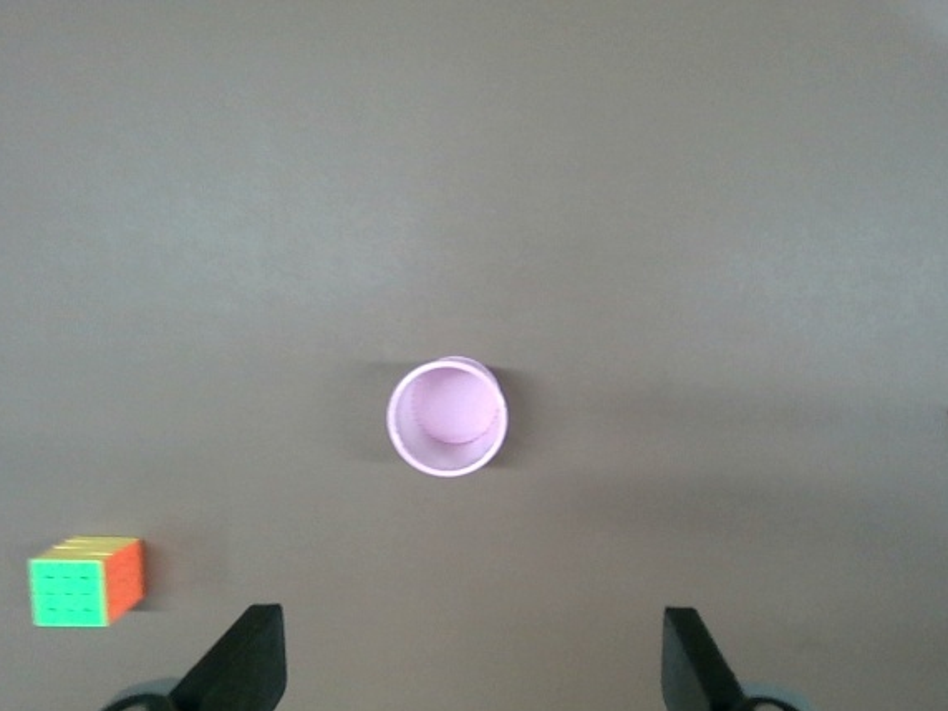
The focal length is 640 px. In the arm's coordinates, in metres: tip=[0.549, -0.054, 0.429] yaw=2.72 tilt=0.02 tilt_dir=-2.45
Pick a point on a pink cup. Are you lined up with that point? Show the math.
Pink cup: pixel (446, 418)
Where the gripper would land: (499, 441)
Gap right in the picture: about -0.047 m
Gap up in the picture: about 0.024 m
Picture right, in the arm's axes = (cos(yaw), sin(yaw)) = (cos(2.72), sin(2.72)) = (-0.912, 0.409)
Picture up, in the arm's axes = (-sin(yaw), cos(yaw)) = (-0.409, -0.912)
Move = gap right * picture right + gap up * picture up = -0.047 * (-0.912, 0.409) + 0.024 * (-0.409, -0.912) = (0.033, -0.041) m
Goal = tip + move = (0.549, -0.054) + (0.033, -0.041) = (0.582, -0.095) m
Length of the move = sqrt(0.033^2 + (-0.041)^2) = 0.053 m
Lined up (within 0.02 m)? 0.053 >= 0.02, so no
